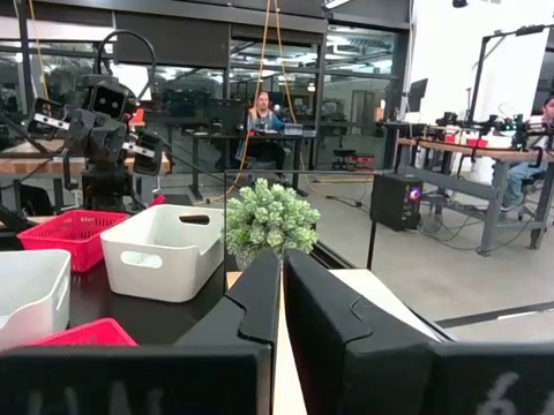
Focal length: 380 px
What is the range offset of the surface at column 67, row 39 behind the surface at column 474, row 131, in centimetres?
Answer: Close to 129.9 centimetres.
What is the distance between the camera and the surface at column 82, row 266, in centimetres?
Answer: 55.9 centimetres.
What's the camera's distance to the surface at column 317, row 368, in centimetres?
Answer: Roughly 7.4 centimetres.
